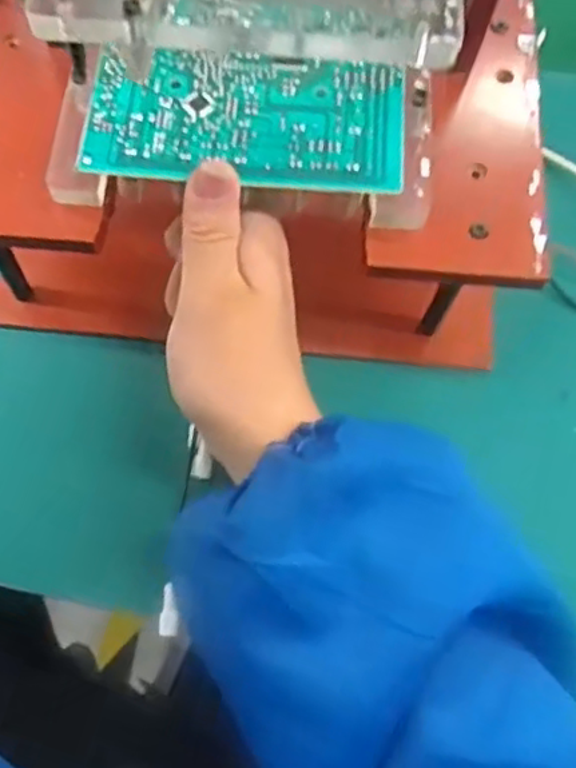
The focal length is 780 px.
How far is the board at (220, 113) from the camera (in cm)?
31.8
